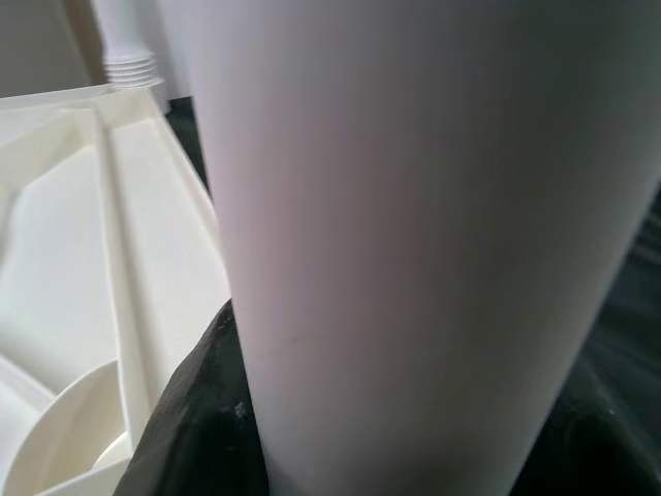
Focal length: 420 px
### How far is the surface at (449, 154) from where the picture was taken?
4.4 centimeters

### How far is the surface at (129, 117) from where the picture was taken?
32.2 centimeters

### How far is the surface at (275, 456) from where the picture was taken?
6.1 centimeters

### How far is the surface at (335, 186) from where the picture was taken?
4.7 centimeters

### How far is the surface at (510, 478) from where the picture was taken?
6.1 centimeters

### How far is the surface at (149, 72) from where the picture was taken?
34.4 centimeters

